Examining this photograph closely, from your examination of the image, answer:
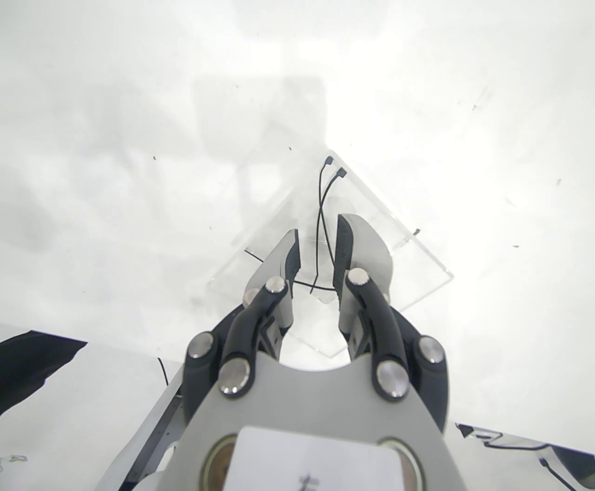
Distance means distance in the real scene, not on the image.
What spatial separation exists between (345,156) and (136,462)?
536 mm

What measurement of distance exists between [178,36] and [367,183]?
0.388 feet

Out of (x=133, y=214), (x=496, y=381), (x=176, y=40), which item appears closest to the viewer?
(x=176, y=40)

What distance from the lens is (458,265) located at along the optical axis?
0.156 metres

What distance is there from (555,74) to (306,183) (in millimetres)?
139

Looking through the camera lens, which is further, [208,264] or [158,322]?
[158,322]

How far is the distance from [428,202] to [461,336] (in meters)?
0.143

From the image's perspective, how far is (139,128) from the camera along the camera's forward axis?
11.3cm

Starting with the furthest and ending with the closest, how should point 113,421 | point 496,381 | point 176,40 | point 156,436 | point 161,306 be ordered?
point 113,421
point 156,436
point 496,381
point 161,306
point 176,40

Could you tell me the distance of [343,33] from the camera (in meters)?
0.097

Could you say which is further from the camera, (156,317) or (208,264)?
(156,317)

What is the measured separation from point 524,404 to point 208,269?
15.21 inches

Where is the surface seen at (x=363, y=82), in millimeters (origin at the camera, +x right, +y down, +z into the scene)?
(24, -75, 105)

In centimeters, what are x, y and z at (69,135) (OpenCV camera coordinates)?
(-13.5, -5.2, 11.4)

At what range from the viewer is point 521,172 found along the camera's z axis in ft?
0.413

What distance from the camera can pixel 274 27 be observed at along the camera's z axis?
3.76 inches

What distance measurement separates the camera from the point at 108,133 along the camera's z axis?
4.48 inches

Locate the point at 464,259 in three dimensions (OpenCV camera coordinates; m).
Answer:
(0.111, 0.022, 0.154)

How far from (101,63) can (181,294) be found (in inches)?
5.81

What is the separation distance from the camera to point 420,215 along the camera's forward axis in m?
0.138

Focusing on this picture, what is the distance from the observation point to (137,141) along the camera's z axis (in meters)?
0.116

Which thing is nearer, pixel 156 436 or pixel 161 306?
pixel 161 306

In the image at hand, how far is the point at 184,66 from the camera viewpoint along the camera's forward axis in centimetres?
10.1
